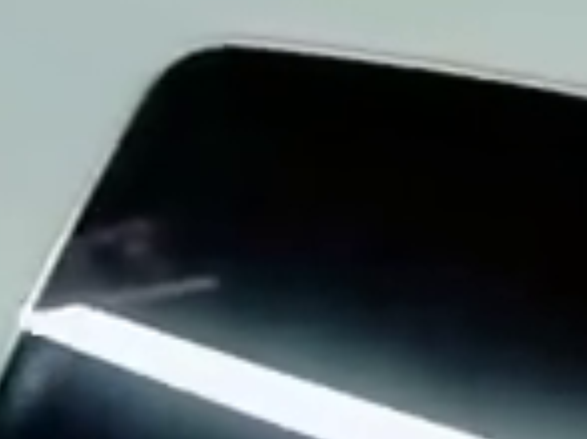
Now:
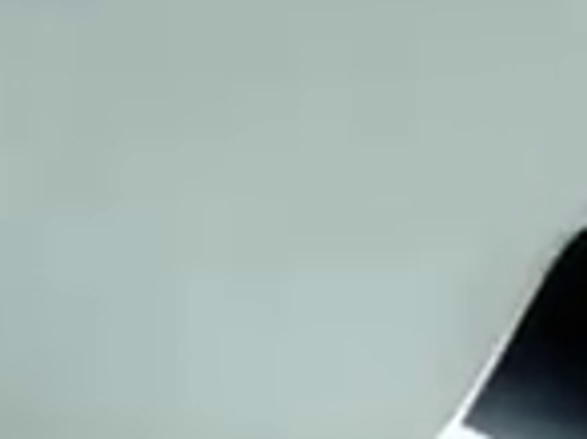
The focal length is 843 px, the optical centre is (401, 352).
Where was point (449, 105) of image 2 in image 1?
[118, 17]
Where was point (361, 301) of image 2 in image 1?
[49, 165]
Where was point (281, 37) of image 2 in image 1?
[11, 1]
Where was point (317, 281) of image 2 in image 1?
[22, 160]
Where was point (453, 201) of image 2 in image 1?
[114, 81]
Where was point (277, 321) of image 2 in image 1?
out of view
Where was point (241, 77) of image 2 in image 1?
out of view
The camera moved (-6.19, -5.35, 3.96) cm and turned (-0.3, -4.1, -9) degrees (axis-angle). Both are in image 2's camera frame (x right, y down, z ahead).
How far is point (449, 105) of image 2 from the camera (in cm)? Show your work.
Same point in image 1: (118, 17)
Lens distortion: too large to triangulate
Depth by eye ≈ 18.9 cm
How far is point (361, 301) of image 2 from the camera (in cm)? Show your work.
Same point in image 1: (49, 165)
Lens distortion: too large to triangulate
Depth by eye ≈ 17.3 cm
